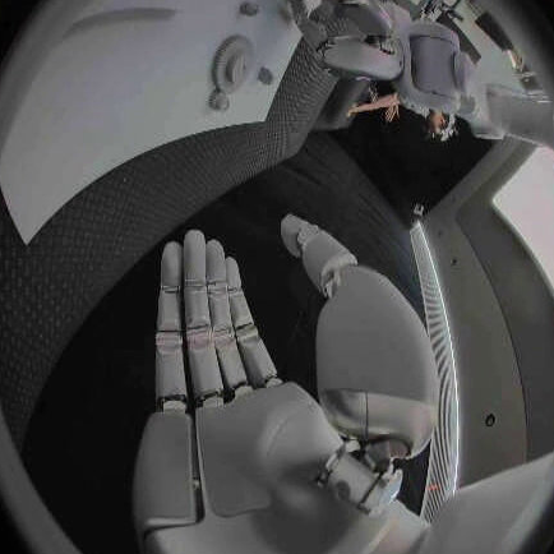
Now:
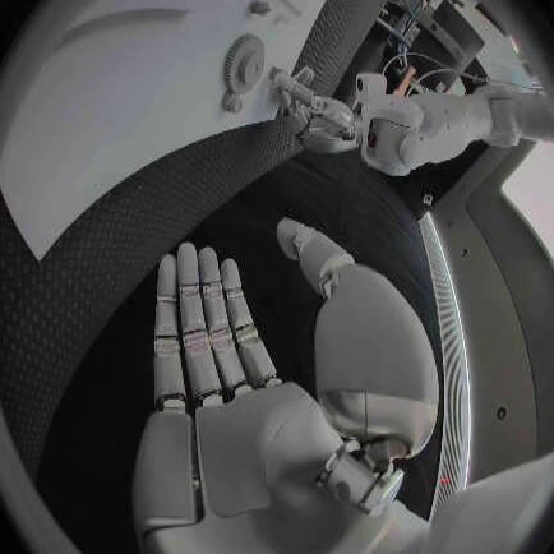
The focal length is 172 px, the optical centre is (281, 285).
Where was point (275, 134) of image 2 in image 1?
[264, 136]
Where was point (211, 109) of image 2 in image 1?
[197, 106]
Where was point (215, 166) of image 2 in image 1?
[201, 164]
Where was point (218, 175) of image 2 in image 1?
[205, 173]
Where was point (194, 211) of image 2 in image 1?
[180, 207]
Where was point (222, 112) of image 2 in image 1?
[209, 111]
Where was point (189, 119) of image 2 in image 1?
[176, 116]
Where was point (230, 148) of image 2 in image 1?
[217, 147]
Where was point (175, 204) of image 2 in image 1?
[160, 199]
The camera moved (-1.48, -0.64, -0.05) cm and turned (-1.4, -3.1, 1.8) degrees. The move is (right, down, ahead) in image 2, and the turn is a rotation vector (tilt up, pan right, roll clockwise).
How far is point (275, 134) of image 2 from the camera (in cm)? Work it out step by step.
Match in image 1: (264, 136)
Lens distortion: too large to triangulate
Estimated depth ≈ 35.2 cm
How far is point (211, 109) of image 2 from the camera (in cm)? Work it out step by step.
Match in image 1: (197, 106)
Lens distortion: too large to triangulate
Estimated depth ≈ 15.1 cm
